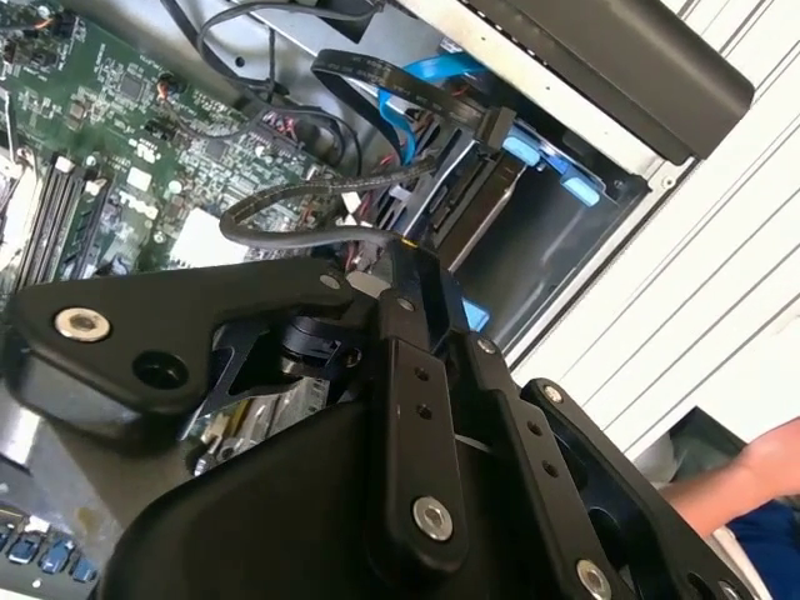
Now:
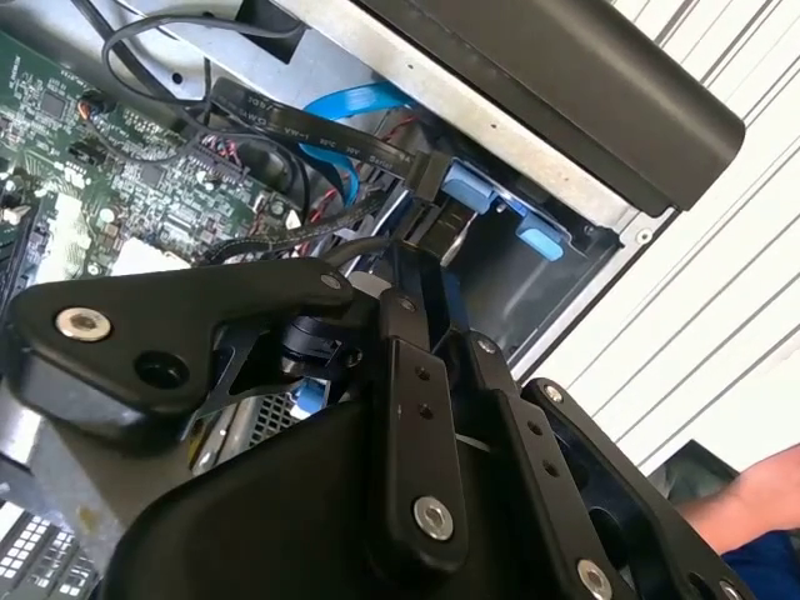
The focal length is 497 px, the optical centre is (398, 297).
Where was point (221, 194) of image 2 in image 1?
[277, 167]
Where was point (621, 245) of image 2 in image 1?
[649, 190]
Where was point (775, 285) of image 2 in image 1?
[780, 255]
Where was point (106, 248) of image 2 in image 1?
[171, 218]
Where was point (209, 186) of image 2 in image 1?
[266, 160]
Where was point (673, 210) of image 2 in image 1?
[693, 159]
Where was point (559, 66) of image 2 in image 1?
[603, 38]
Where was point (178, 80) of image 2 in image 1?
[240, 63]
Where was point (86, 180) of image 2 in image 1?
[157, 155]
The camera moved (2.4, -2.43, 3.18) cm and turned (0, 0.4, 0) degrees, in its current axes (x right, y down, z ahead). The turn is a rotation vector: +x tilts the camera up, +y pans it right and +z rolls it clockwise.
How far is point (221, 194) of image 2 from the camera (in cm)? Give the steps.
In image 1: (277, 167)
Lens distortion: small
Corrected for the turn = (277, 167) rotated by (0, -0.4, 0) degrees = (273, 167)
Disparity in x = 273 - 221 = 52 px
Pixels from centre = 273 - 398 = -125 px
Depth = (focal length * move right - pixels from centre * move ahead) / disparity = (497 * 2.4 - (-125) * 3.18) / 52 = (1192.8 - (-397.5)) / 52 = 1590.3 / 52 = 30.6 cm
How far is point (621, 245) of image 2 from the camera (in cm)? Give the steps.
In image 1: (649, 190)
Lens distortion: small
Corrected for the turn = (649, 190) rotated by (0, -0.4, 0) degrees = (645, 190)
Disparity in y = 190 - 245 = -55 px
Pixels from centre = 190 - 297 = -107 px
Depth = (focal length * move down - pixels from centre * move ahead) / disparity = (497 * (-2.43) - (-107) * 3.18) / (-55) = (-1207.71 - (-340.26)) / (-55) = -867.45 / (-55) = 15.8 cm
